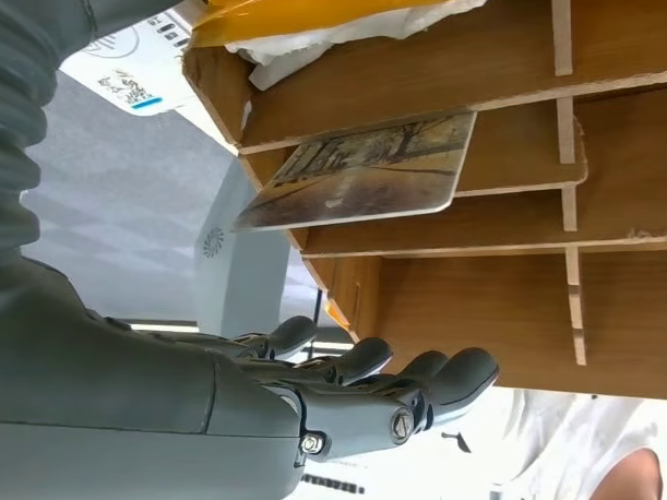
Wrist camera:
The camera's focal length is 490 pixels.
Looking through the camera, pixel x=666, y=358 is about 0.19 m away.
Of pixel x=255, y=69 and pixel x=428, y=200, the one with the larger depth is pixel x=255, y=69.
The range from the camera to pixel x=260, y=159 is 0.17 m.
The z-distance from the camera to pixel x=571, y=483 is 0.70 m.
The distance between the lens and pixel x=292, y=221 is 0.11 m.
Pixel x=598, y=233 lies at roughly 0.14 m from the camera.
